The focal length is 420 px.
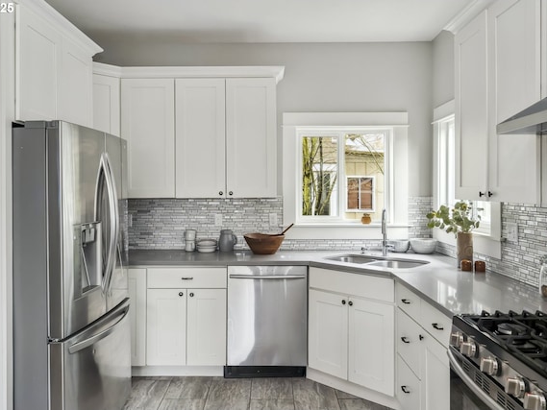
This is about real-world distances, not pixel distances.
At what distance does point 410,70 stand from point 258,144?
151cm

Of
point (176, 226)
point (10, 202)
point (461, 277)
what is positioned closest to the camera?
point (10, 202)

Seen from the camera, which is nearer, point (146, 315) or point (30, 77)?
point (30, 77)

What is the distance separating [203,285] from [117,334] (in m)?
0.71

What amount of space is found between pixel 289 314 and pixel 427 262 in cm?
107

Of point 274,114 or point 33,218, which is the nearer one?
point 33,218

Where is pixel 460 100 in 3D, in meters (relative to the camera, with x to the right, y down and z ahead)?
(1.08, -0.60, 2.39)

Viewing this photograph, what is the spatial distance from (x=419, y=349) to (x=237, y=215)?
6.35 ft

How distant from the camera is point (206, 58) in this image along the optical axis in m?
3.63

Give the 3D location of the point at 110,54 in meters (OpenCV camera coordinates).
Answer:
(-1.42, -1.31, 3.62)

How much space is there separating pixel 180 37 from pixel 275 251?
77.2 inches

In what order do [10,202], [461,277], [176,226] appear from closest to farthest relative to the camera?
[10,202], [461,277], [176,226]

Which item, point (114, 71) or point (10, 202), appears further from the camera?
point (114, 71)

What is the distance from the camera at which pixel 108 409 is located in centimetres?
242

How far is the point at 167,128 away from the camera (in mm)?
3335

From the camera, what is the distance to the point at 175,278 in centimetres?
309

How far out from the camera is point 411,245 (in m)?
3.42

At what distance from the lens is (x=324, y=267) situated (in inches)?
117

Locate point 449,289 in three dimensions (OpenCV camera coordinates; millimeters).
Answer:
(914, 439, 2149)

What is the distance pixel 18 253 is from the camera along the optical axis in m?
2.00

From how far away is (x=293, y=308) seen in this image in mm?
3061

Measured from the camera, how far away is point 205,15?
3.08m

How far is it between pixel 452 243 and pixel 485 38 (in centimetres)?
158
